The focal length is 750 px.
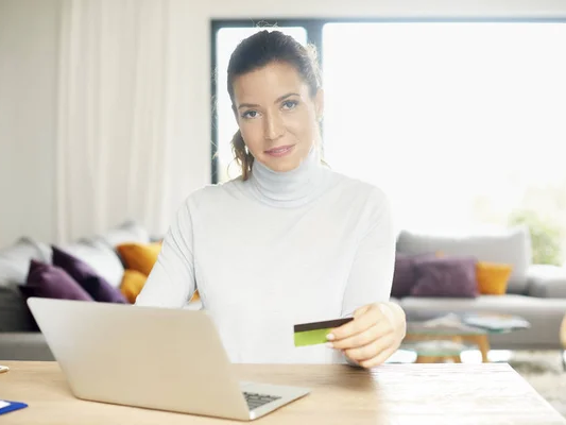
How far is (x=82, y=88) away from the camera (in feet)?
19.4

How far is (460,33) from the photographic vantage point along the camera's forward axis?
617 cm

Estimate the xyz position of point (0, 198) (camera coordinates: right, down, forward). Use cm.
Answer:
(-227, -12, 602)

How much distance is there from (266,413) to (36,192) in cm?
538

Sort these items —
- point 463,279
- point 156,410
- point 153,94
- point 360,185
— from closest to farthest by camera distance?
point 156,410 < point 360,185 < point 463,279 < point 153,94

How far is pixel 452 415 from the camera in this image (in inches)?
40.7

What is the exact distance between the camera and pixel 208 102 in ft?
19.5

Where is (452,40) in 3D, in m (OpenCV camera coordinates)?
(1.41, -1.43, 6.24)

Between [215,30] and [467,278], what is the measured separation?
2.79 meters

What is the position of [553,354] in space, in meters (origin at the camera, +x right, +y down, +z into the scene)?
(1.84, 0.97, 5.11)

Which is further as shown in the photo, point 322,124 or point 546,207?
point 546,207

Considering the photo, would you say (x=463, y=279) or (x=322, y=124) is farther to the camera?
(x=322, y=124)

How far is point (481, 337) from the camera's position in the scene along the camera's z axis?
4050 millimetres

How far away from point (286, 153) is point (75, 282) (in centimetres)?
177

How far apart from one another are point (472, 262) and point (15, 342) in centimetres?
345

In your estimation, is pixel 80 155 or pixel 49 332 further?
pixel 80 155

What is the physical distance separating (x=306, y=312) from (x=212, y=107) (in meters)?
4.57

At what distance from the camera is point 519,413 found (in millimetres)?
1047

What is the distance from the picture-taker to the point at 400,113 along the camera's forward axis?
647cm

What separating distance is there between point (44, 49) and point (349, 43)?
2.46 meters

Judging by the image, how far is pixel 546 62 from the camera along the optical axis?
6597 mm

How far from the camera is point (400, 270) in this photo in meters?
5.21

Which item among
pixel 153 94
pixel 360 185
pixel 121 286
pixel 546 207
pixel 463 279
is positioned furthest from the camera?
pixel 546 207
